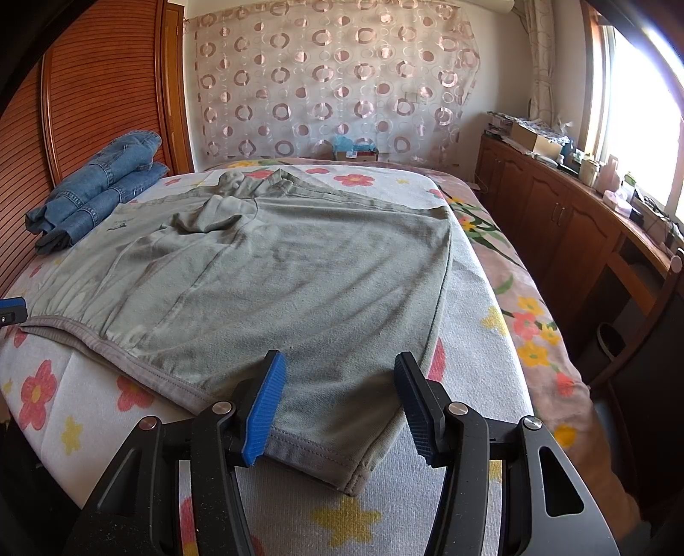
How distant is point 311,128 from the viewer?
5.908 ft

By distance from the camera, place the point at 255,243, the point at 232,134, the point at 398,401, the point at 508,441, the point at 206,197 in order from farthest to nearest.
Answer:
the point at 232,134 → the point at 206,197 → the point at 255,243 → the point at 398,401 → the point at 508,441

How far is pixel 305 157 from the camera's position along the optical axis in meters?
1.959

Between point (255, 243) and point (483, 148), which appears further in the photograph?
point (483, 148)

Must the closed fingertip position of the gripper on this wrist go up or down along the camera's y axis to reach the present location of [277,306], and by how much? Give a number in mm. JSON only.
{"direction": "up", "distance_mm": 31}

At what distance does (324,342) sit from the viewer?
0.397 ft

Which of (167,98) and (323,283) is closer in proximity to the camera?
(323,283)

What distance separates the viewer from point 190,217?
0.228m

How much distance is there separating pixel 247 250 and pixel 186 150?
7.583ft

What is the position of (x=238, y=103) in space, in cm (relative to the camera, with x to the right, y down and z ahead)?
(-79.8, -152.4, 165.1)

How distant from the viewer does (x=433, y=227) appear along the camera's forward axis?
0.666 ft

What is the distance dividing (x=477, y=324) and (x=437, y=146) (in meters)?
2.145

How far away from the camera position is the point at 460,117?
1.608 meters

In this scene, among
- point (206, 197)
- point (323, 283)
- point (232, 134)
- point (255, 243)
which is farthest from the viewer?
point (232, 134)

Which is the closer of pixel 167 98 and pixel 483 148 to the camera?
pixel 167 98

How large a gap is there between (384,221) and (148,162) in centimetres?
45.5

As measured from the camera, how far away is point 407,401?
91 mm

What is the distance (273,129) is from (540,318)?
6.973ft

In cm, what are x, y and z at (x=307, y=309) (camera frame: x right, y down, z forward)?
(-1.6, 0.7, 13.7)

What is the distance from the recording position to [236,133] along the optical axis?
1830mm

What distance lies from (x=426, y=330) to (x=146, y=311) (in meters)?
0.156

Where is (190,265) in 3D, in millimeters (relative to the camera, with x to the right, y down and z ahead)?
(-100, -20, 163)

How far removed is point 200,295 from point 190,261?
39 millimetres

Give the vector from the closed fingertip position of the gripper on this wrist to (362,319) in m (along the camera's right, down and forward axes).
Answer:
(0.010, -0.025, 0.002)

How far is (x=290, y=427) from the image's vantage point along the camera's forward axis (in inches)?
3.66

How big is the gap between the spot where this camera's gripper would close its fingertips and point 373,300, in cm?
4.0

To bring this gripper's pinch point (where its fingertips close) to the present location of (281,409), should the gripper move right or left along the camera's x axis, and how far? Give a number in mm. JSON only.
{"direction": "left", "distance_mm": 24}
